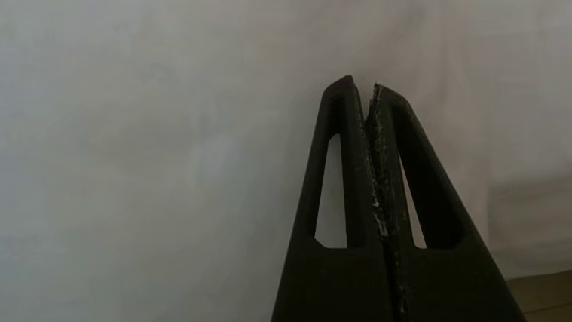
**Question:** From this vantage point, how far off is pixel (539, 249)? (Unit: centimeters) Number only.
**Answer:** 23.1

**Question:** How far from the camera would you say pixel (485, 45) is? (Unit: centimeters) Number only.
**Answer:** 18.8

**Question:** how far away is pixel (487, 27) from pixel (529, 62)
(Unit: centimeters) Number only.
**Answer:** 2.2

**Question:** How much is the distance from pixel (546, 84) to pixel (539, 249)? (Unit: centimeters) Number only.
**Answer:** 9.0

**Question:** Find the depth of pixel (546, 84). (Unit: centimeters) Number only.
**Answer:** 18.5

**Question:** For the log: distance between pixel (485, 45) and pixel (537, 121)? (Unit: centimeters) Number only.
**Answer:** 3.7

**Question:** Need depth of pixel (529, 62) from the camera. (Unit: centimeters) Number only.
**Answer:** 18.6

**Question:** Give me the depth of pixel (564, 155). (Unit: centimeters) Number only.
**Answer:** 18.8

